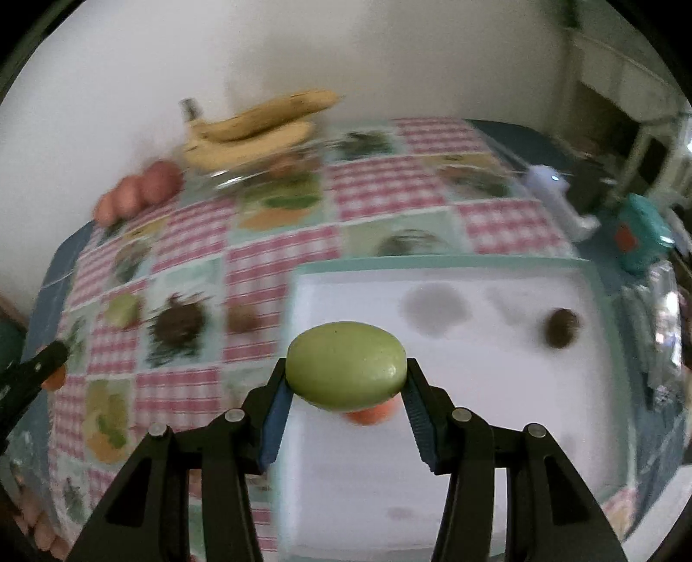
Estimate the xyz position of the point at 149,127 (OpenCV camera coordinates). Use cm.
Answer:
(-35.6, -31.0, 31.0)

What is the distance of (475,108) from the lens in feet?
1.18

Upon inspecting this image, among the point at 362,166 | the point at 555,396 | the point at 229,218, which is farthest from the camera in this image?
the point at 362,166

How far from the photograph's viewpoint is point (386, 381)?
0.10 m

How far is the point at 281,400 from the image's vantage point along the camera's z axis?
91 mm

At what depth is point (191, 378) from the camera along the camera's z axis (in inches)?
8.26

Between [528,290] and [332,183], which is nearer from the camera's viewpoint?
[528,290]

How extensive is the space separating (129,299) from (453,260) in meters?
0.34

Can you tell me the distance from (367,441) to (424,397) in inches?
4.38

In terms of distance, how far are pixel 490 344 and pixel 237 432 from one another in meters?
0.20

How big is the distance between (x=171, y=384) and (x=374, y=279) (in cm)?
22.0

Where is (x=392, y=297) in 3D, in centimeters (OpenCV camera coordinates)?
(4.0, 0.0, 22.4)

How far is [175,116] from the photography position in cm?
31.3

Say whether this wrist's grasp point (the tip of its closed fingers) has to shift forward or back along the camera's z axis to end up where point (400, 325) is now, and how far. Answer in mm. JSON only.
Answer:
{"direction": "forward", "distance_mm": 82}

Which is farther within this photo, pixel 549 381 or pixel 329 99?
pixel 329 99

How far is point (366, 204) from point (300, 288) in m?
0.12

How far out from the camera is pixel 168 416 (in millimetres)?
193

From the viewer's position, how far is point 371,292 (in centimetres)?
22.7

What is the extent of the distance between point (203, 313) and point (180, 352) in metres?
0.05

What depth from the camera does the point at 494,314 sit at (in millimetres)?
204

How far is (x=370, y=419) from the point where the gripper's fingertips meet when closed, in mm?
53

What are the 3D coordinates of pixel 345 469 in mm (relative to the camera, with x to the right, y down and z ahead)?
(1, 124, 163)

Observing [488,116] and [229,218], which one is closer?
[229,218]

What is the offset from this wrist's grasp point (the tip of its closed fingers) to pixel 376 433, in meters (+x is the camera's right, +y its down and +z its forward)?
(0.022, 0.062, 0.044)

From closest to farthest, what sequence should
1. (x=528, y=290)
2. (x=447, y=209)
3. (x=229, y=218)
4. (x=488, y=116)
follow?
(x=528, y=290) → (x=447, y=209) → (x=229, y=218) → (x=488, y=116)

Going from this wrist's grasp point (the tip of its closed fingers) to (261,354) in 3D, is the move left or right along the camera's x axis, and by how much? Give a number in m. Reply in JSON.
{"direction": "left", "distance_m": 0.073}

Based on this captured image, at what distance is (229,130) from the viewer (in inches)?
10.77
